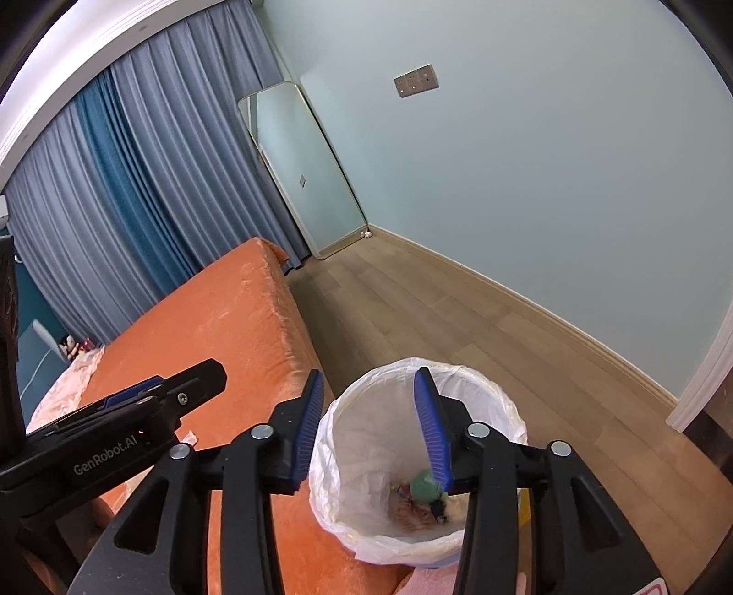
the pink scrunchie at (412,508) → the spot at pixel (252,128) length - 2.271m
lens-to-pink scrunchie at (412,508) distance - 0.397m
the spot at pixel (444,419) depth from viewpoint - 0.086m
